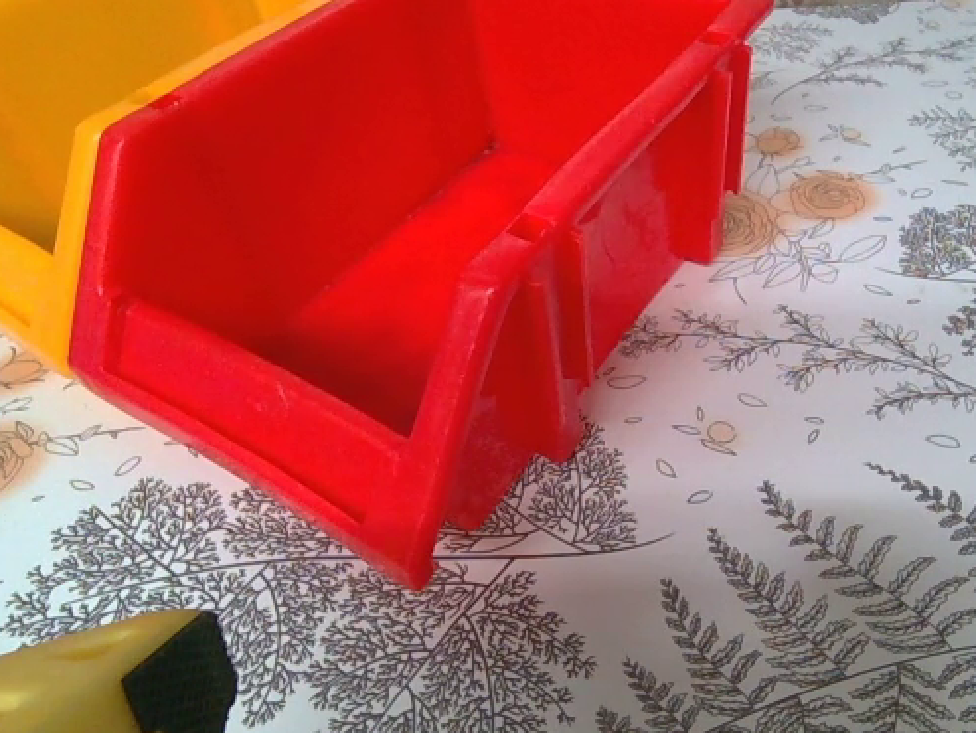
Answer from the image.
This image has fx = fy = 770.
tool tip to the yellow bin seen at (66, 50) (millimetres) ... 299
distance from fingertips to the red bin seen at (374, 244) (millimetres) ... 206
